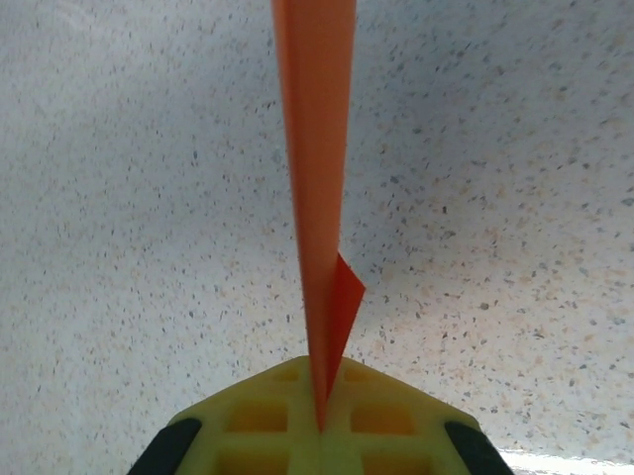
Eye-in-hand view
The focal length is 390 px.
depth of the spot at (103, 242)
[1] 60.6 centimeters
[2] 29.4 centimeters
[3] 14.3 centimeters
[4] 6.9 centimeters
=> 2
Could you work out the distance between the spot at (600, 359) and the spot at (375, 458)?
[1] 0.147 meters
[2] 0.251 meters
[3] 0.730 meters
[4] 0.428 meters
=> 1
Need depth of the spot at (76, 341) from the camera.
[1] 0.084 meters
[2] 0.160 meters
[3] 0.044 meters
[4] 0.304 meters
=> 4
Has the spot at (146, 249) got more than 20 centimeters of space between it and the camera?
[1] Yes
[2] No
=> 1
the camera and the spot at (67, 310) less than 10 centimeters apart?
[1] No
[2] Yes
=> 1
